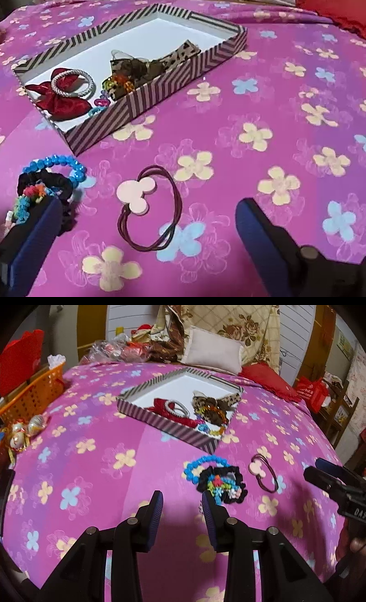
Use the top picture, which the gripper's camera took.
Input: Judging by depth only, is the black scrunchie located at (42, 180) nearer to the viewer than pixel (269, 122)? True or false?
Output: True.
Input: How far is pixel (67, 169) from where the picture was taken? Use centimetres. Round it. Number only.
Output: 24
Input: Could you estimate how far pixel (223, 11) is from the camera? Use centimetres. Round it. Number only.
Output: 50
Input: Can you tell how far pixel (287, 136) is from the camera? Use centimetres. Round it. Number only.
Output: 26
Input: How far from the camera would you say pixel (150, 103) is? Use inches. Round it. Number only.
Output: 12
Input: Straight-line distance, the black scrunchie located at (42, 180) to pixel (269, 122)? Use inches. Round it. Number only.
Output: 10
